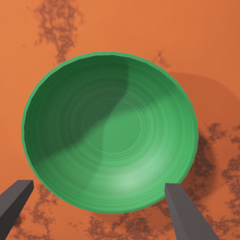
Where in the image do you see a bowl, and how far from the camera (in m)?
(109, 132), 0.229 m

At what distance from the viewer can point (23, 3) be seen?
7.47 inches

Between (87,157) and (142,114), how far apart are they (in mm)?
90

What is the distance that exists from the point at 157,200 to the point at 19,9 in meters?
0.25

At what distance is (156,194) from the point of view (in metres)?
0.21

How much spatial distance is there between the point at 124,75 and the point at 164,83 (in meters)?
0.04

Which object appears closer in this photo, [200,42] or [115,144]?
[200,42]

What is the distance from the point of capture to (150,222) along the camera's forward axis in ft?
0.92

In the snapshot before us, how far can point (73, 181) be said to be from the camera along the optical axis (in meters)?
0.22

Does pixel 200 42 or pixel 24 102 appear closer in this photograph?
pixel 200 42

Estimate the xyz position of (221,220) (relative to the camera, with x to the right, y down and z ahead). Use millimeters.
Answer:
(152, 151, 275)

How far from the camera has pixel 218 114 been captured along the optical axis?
0.22 metres

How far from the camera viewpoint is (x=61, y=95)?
19.7cm

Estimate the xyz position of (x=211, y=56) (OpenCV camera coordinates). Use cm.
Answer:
(10.1, -7.0, 20.2)

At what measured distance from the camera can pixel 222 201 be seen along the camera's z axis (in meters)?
0.26

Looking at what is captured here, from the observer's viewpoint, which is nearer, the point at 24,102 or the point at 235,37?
the point at 235,37

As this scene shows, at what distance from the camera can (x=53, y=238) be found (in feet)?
0.96
